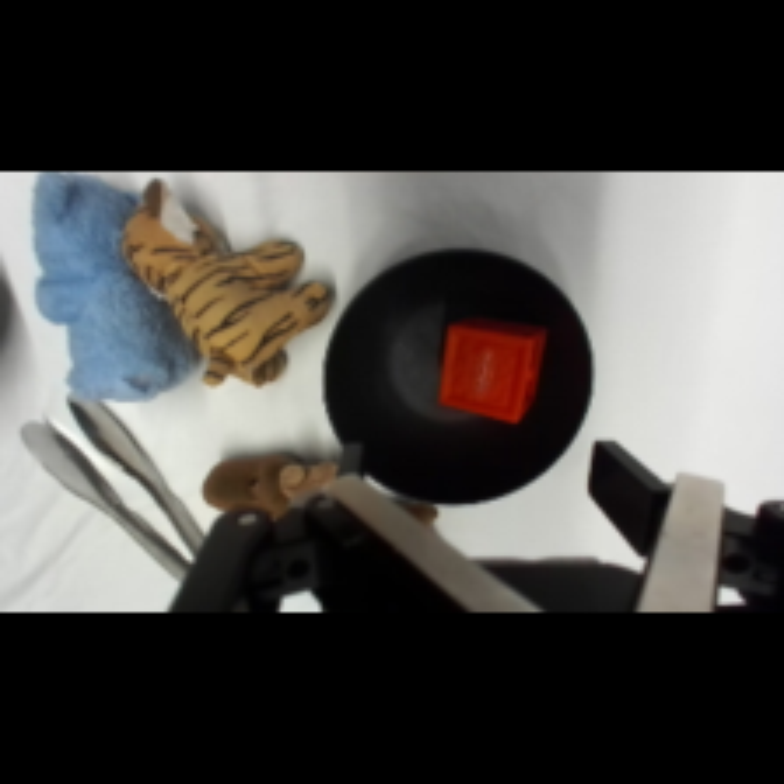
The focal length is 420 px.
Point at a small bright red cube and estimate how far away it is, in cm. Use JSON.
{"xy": [491, 369], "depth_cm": 28.3}
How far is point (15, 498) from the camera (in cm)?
38.3
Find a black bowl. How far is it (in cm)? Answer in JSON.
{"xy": [386, 348], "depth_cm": 32.2}
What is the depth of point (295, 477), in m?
0.31
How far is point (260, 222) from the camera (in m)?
0.30
